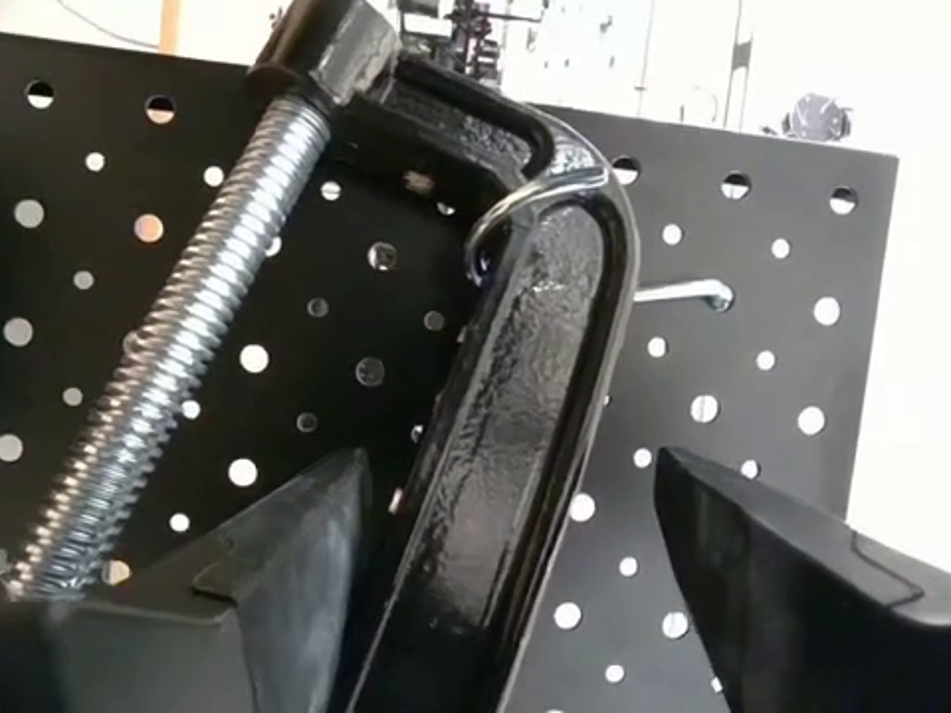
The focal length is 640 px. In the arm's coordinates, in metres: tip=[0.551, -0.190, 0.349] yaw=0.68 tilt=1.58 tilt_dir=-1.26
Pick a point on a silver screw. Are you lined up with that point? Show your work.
Silver screw: pixel (169, 377)
Where the gripper would land if lowered vertically: (512, 469)
Error right in the picture ≈ 0.017 m (measured in the arm's xy plane; from this camera angle, the point appears left of the landing spot)
Error up in the picture ≈ -0.002 m
Picture right, in the arm's axes = (cos(yaw), sin(yaw)) = (cos(0.68), sin(0.68)) = (0.778, 0.629)
Picture up, in the arm's axes = (-sin(yaw), cos(yaw)) = (-0.629, 0.778)
Move = error right × picture right + error up × picture up = 0.017 × (0.778, 0.629) + (-0.002) × (-0.629, 0.778) = (0.014, 0.009) m
New position = tip + move = (0.551, -0.190) + (0.014, 0.009) = (0.565, -0.181) m
Distance to move = √(0.014² + 0.009²) = 0.017 m
Lined up (within 0.02 m)? 0.017 < 0.02, so yes
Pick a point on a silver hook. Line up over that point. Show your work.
Silver hook: pixel (508, 204)
Where the gripper would land if lowered vertically: (512, 469)
Error right in the picture ≈ 0.031 m
Error up in the picture ≈ -0.035 m (measured in the arm's xy plane; from this camera angle, the point appears above the landing spot)
Picture right, in the arm's axes = (cos(yaw), sin(yaw)) = (cos(0.68), sin(0.68)) = (0.778, 0.629)
Picture up, in the arm's axes = (-sin(yaw), cos(yaw)) = (-0.629, 0.778)
Move = error right × picture right + error up × picture up = 0.031 × (0.778, 0.629) + (-0.035) × (-0.629, 0.778) = (0.046, -0.008) m
New position = tip + move = (0.551, -0.190) + (0.046, -0.008) = (0.597, -0.198) m
Distance to move = √(0.046² + (-0.008)²) = 0.047 m
Lined up to begin with (within 0.02 m)? 0.047 ≥ 0.02, so no
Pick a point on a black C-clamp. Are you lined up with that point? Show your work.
Black C-clamp: pixel (535, 377)
Where the gripper would land if lowered vertically: (512, 469)
Error right in the picture ≈ 0.010 m
Error up in the picture ≈ -0.011 m (measured in the arm's xy plane; from this camera angle, the point appears above the landing spot)
Picture right, in the arm's axes = (cos(yaw), sin(yaw)) = (cos(0.68), sin(0.68)) = (0.778, 0.629)
Picture up, in the arm's axes = (-sin(yaw), cos(yaw)) = (-0.629, 0.778)
Move = error right × picture right + error up × picture up = 0.010 × (0.778, 0.629) + (-0.011) × (-0.629, 0.778) = (0.015, -0.002) m
New position = tip + move = (0.551, -0.190) + (0.015, -0.002) = (0.566, -0.192) m
Distance to move = √(0.015² + (-0.002)²) = 0.015 m
Lined up (within 0.02 m)? 0.015 < 0.02, so yes
